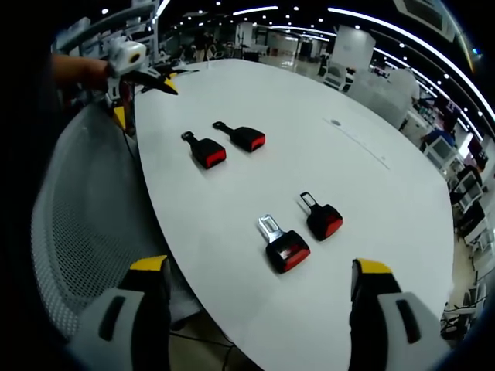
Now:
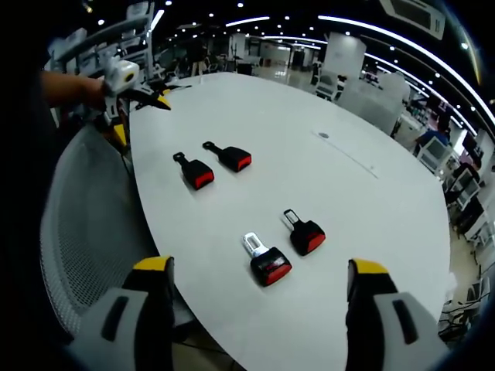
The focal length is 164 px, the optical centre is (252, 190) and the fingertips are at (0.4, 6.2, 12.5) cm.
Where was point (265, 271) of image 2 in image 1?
[282, 256]
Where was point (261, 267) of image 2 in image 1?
[278, 252]
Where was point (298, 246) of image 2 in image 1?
[316, 231]
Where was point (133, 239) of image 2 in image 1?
[137, 220]
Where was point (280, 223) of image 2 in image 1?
[296, 206]
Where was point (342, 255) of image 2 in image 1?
[356, 243]
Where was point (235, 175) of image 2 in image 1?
[248, 155]
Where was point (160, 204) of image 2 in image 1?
[167, 184]
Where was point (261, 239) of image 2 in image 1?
[277, 222]
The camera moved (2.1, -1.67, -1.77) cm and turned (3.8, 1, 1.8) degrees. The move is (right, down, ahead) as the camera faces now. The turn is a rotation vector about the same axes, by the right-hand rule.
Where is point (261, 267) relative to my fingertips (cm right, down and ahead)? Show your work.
Match in image 1: (278, 252)
Lens distortion: too large to triangulate
Depth ≈ 21.1 cm
Right of the camera ≈ 1.2 cm
Down from the camera ≈ 10.8 cm
Offset = (right, down, depth) − fingertips = (1.2, 10.8, 21.1) − (0.4, 6.2, 12.5) = (0.8, 4.6, 8.6) cm
Would closing now pinch that exact spot? no
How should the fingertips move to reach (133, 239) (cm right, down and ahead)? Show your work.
Match in image 1: (137, 220)
Lens distortion: too large to triangulate
Depth ≈ 24.2 cm
Right of the camera ≈ -22.7 cm
Down from the camera ≈ 9.5 cm
Offset = (right, down, depth) − fingertips = (-22.7, 9.5, 24.2) − (0.4, 6.2, 12.5) = (-23.1, 3.3, 11.7) cm
Would closing now pinch that exact spot? no
